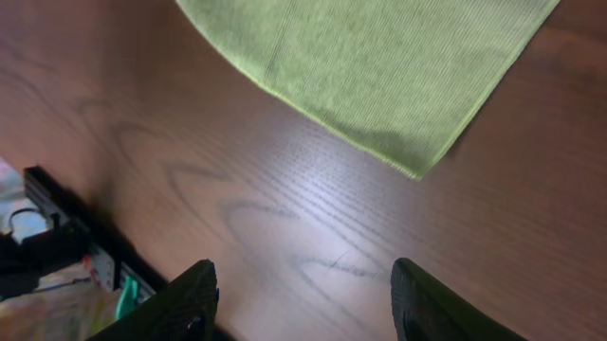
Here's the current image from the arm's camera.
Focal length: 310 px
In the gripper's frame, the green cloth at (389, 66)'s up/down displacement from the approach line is 4.6 cm up.
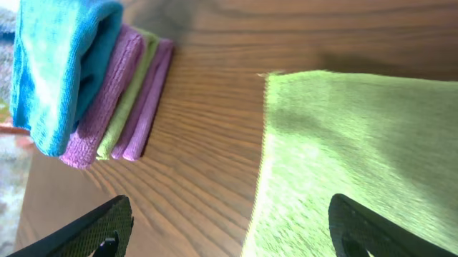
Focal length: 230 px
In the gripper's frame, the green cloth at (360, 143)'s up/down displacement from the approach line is 0.8 cm up.
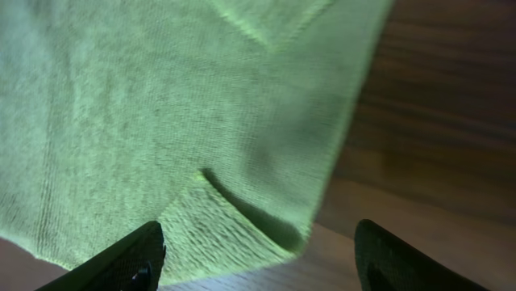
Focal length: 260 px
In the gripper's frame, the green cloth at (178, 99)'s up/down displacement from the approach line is 3.4 cm up.
